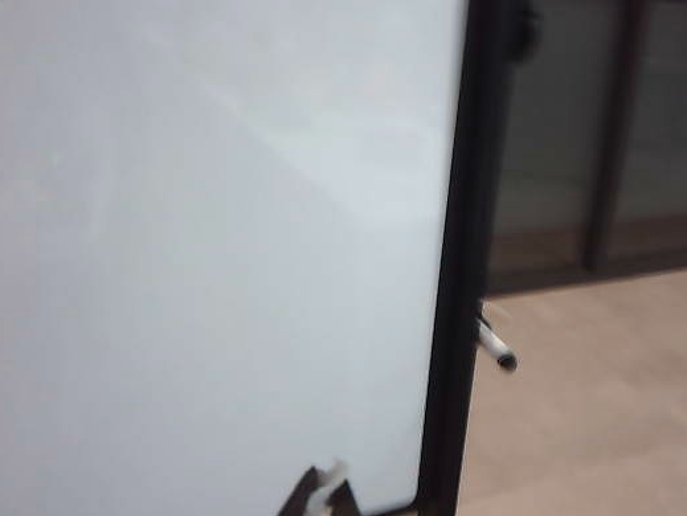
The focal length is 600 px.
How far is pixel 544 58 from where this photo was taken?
2.084 m

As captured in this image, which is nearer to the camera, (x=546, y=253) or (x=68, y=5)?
(x=68, y=5)

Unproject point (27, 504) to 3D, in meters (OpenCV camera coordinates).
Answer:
(-0.221, 0.173, 0.442)

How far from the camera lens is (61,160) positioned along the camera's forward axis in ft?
1.214

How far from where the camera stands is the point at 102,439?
445mm

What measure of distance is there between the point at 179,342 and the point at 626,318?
2337 mm

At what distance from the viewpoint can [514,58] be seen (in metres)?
0.430

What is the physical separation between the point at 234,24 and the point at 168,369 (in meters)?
0.241

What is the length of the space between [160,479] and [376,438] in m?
0.179

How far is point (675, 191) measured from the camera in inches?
100.51

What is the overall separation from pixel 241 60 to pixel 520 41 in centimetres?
20.2

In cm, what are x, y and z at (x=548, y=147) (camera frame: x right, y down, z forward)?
(77.8, -42.0, 223.3)

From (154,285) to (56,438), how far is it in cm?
12.7

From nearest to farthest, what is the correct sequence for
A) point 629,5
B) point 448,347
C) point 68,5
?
point 68,5
point 448,347
point 629,5

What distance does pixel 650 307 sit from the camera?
8.146ft

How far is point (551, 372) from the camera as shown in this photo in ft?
6.644

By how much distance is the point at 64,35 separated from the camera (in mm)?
347

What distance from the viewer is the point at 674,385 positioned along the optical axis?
1.964 metres

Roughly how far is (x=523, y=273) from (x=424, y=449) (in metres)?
2.022

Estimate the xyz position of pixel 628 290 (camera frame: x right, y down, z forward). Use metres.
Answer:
(1.269, 0.145, 2.625)

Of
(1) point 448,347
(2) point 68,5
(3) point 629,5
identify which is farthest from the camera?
(3) point 629,5

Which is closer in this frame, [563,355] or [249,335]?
[249,335]

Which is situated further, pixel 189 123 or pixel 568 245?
pixel 568 245
